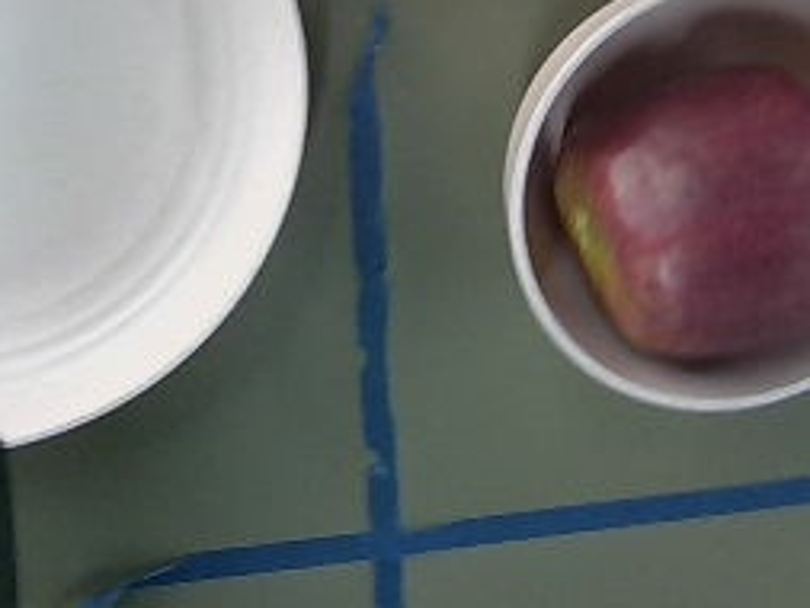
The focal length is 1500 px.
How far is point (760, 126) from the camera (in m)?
0.372
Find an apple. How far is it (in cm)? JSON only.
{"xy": [712, 200], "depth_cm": 36.8}
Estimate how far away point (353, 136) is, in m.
0.418
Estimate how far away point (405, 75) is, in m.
0.416
